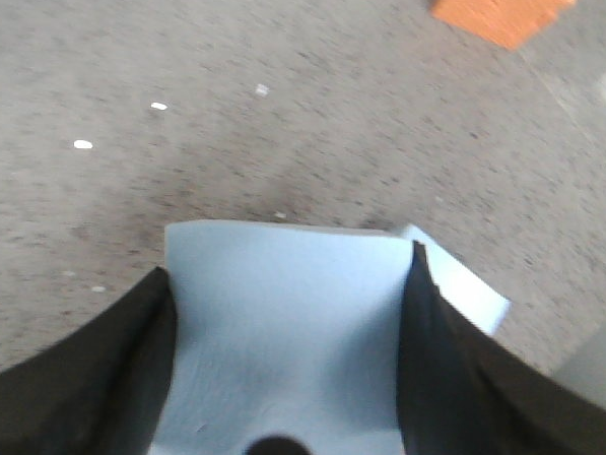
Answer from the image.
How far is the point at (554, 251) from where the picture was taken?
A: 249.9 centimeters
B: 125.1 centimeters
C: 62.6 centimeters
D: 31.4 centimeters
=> D
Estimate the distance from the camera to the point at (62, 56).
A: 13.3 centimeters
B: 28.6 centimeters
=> B
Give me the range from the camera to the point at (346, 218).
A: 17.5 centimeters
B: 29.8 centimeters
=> B
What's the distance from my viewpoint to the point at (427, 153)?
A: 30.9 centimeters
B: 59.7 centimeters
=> A
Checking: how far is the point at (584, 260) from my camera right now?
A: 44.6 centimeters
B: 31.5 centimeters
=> B
